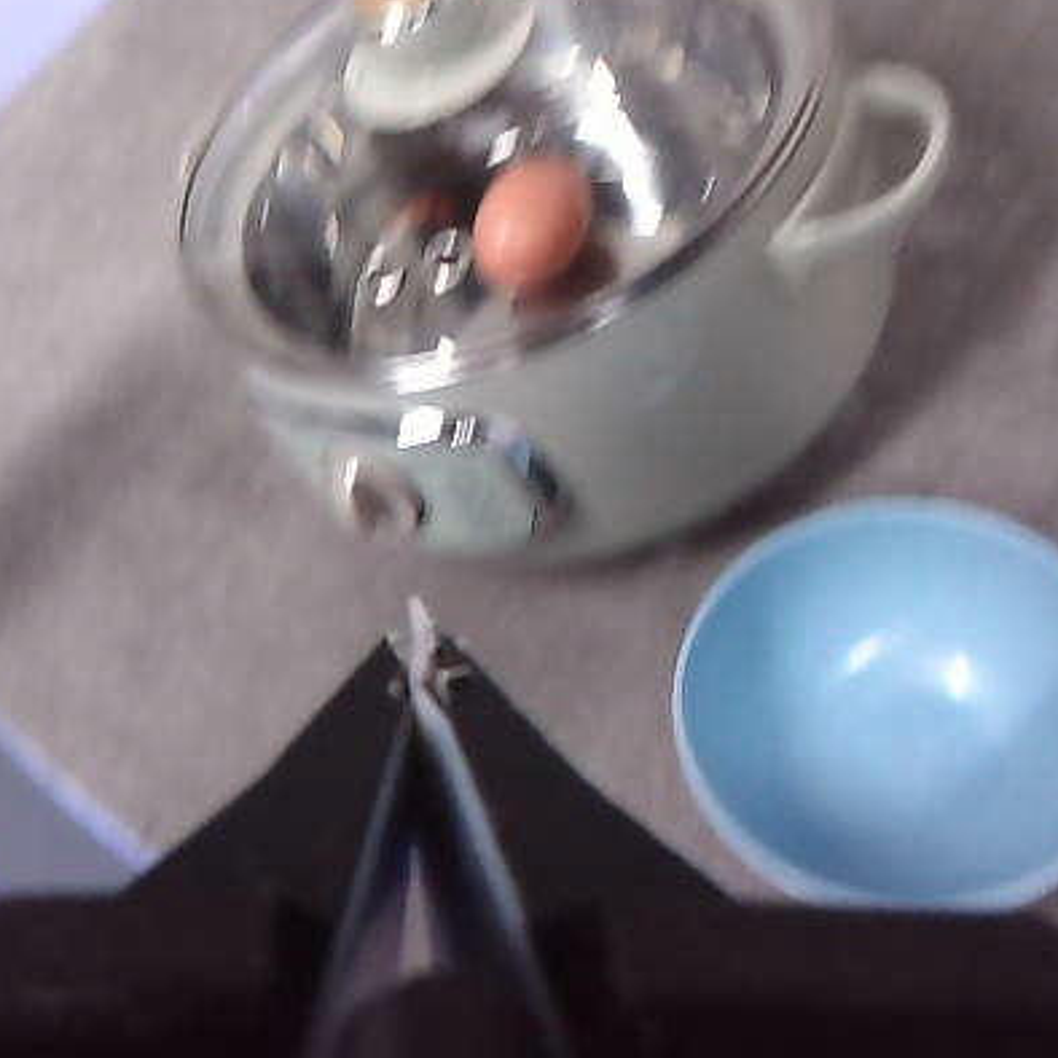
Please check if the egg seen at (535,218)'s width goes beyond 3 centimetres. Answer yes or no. yes
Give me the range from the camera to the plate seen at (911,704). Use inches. Seen from the camera, the plate seen at (911,704) lies at a depth of 14.6 inches.
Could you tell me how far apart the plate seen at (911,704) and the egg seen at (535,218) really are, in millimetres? As the crow flies, the plate seen at (911,704) to the egg seen at (535,218) is 212 millimetres.
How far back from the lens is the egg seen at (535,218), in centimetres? Seen from the camera, the egg seen at (535,218) lies at a depth of 45.4 centimetres.
